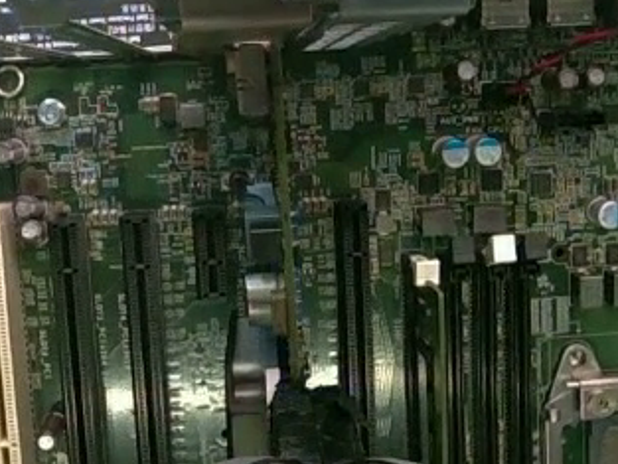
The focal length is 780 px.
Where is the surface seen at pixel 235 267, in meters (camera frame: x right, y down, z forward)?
(-0.021, 0.010, 0.228)

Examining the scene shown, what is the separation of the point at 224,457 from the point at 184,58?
0.119 m

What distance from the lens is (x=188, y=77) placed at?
0.220 metres

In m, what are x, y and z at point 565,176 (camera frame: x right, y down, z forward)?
(0.076, -0.017, 0.233)

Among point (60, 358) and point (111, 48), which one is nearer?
point (111, 48)

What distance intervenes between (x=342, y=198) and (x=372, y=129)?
0.022 m

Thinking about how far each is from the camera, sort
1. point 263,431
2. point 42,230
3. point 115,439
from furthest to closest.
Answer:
point 115,439, point 42,230, point 263,431

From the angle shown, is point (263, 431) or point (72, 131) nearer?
point (263, 431)

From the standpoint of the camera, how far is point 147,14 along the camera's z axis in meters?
0.120

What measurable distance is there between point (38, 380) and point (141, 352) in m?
0.032

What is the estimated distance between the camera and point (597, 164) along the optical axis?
23.3 cm

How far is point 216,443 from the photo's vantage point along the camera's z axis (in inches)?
9.38

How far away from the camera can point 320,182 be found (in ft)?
0.746

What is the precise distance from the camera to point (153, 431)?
236 mm

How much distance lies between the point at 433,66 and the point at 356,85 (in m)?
0.023

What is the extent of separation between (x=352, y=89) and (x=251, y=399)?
9.9cm

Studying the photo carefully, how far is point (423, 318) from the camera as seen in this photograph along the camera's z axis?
22.1 centimetres

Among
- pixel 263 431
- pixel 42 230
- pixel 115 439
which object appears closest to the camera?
pixel 263 431

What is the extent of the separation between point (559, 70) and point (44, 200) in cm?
15.2

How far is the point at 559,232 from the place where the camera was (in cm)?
23.5

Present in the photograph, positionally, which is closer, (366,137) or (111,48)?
(111,48)

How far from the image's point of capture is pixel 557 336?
241mm

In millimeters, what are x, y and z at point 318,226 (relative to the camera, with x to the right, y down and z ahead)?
(3, -2, 229)
